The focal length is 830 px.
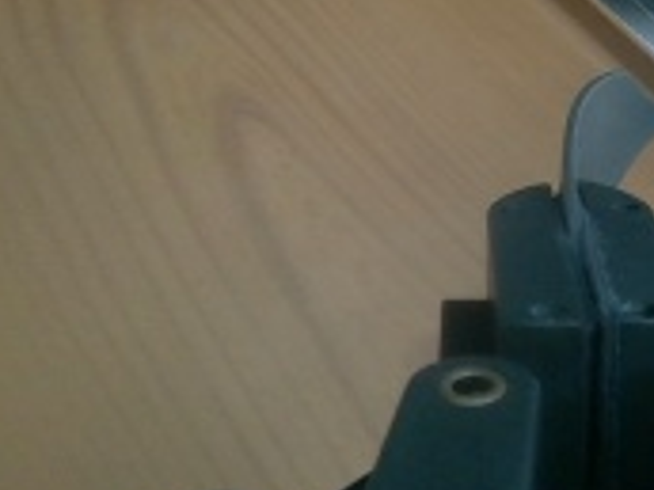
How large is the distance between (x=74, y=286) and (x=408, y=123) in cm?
10.4

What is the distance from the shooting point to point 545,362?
0.081 meters

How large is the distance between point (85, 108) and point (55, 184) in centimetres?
2.7

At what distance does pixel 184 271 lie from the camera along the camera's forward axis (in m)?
0.230

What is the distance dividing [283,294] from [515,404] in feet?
0.516

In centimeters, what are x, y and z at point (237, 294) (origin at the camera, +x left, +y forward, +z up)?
(2.2, 22.6, -1.3)

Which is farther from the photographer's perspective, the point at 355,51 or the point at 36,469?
the point at 355,51

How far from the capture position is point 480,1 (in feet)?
0.922

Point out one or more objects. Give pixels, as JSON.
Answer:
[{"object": "spoon", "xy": [621, 123]}]

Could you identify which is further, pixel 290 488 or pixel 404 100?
pixel 404 100

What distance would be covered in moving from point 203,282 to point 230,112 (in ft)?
0.190

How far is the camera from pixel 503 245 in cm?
10.4

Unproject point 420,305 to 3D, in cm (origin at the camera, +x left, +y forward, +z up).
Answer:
(-2.6, 22.4, -1.6)

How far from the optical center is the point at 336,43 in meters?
0.271

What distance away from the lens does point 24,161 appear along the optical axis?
0.249 meters

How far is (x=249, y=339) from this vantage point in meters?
0.220

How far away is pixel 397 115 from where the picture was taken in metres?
0.256

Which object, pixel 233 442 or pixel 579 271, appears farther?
pixel 233 442
